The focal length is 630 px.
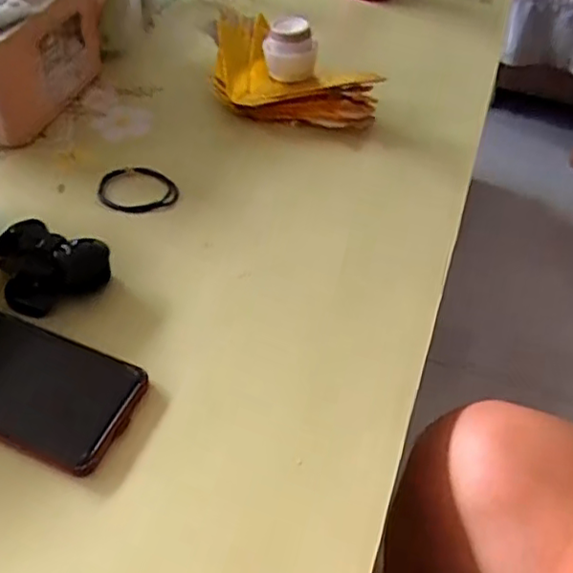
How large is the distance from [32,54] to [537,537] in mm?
512

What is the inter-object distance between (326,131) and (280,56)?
83 millimetres

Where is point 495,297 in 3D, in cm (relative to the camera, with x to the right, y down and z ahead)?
(47.7, 2.4, 144.4)

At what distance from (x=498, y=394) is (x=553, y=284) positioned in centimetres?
47.1

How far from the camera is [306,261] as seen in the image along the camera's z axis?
776mm

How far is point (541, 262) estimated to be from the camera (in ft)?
4.51

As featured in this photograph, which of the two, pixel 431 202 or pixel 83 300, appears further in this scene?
pixel 431 202

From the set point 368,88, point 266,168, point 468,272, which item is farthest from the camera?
point 468,272

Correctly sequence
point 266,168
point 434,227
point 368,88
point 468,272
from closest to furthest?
point 368,88
point 266,168
point 434,227
point 468,272

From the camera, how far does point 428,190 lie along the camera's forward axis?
2.273ft

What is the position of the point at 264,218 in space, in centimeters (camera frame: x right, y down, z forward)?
(-2.5, -7.8, 72.3)

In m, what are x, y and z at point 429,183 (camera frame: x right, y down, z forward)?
(0.154, -0.111, 0.678)

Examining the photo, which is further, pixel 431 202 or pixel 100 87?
pixel 431 202

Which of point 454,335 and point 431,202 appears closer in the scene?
point 431,202

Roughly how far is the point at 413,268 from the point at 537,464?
45.6 cm

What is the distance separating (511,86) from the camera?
1535mm

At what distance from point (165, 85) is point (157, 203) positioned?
0.19 m

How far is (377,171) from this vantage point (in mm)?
646

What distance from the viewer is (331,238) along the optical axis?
0.75 metres

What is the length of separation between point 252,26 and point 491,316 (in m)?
1.03

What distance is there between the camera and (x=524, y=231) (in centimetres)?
130.4

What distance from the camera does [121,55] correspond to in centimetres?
64.8

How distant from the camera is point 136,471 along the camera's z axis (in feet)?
1.19
